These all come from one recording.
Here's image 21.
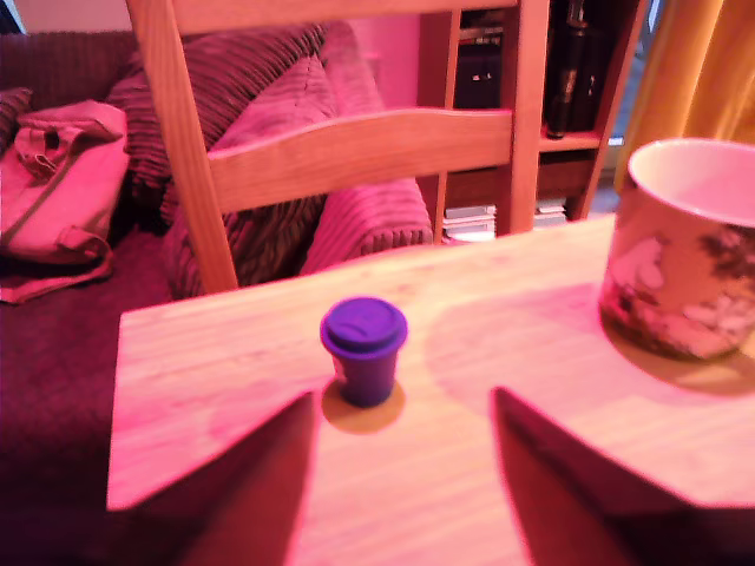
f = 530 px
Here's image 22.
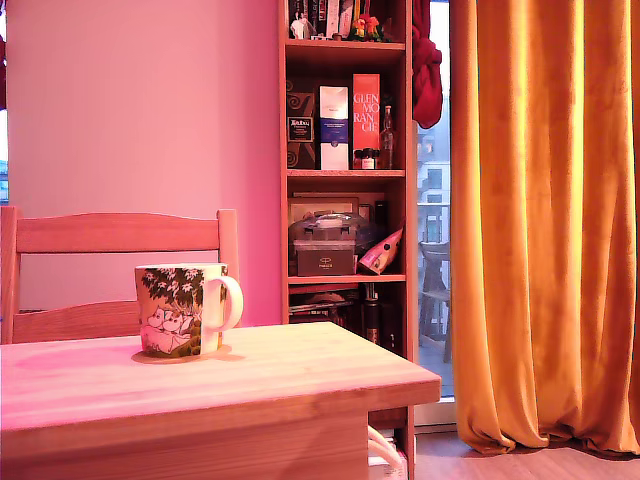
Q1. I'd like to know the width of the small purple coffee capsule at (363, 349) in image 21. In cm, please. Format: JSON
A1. {"result_cm": 3.1}

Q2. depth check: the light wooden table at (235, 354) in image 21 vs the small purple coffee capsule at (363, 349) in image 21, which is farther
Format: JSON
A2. {"result": "light wooden table"}

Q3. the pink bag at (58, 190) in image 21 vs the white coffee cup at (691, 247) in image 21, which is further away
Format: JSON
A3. {"result": "pink bag"}

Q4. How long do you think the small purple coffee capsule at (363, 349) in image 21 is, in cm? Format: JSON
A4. {"result_cm": 4.9}

